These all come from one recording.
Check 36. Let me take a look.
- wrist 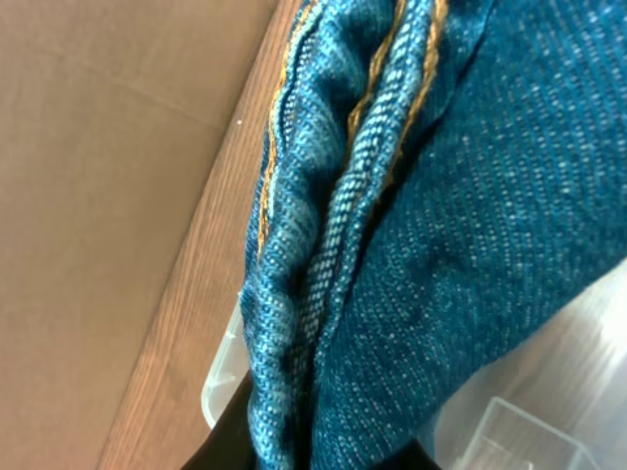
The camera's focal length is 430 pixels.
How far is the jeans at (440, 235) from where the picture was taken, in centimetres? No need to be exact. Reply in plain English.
Approximately 8 centimeters.

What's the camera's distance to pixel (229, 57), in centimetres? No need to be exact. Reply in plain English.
About 46 centimeters from the camera.

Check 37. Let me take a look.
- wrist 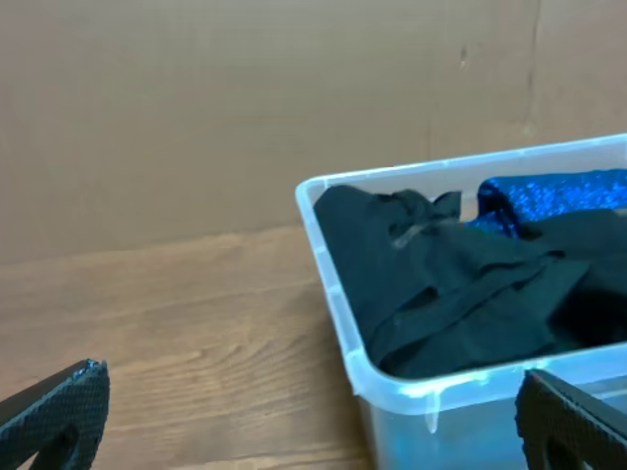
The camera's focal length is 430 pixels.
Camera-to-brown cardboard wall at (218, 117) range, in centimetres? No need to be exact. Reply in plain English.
Roughly 57 centimeters from the viewpoint.

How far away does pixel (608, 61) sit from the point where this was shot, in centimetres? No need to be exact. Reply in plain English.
Around 60 centimeters.

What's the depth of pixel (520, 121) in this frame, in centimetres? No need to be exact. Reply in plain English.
The depth is 62 centimeters.

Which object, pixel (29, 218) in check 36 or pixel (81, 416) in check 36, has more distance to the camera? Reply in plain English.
Pixel (81, 416) in check 36.

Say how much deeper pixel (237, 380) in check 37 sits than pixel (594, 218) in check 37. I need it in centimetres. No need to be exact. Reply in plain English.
6 centimeters more distance.

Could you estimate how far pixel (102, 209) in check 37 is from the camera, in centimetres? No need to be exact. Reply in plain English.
I'd say 61 centimeters.

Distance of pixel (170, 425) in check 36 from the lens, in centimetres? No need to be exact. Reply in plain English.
I'd say 52 centimeters.

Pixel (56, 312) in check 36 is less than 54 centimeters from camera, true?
yep

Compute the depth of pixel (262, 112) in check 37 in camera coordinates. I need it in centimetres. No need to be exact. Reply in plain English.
Depth: 57 centimeters.

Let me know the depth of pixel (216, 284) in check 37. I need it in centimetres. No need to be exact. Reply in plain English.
Roughly 52 centimeters.

